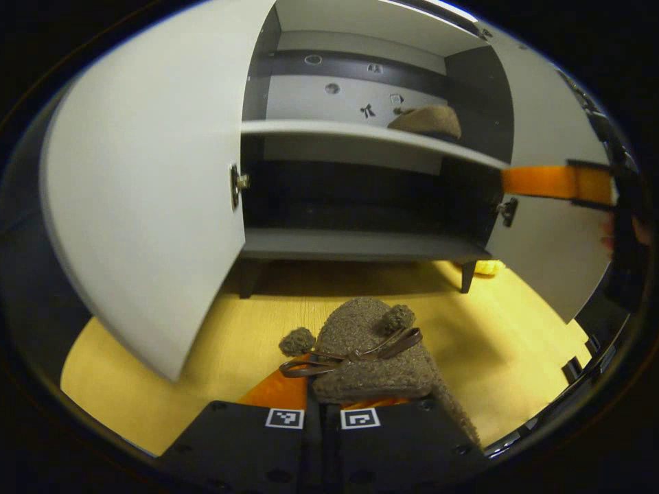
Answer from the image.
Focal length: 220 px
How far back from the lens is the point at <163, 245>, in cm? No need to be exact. 12 centimetres
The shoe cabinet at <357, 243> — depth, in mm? 352 millimetres
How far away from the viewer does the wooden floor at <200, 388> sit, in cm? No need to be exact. 19 centimetres
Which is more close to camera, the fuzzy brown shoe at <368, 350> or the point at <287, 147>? the fuzzy brown shoe at <368, 350>
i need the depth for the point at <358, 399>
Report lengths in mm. 77 millimetres
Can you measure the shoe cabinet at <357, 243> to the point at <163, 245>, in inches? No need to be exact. 11 inches
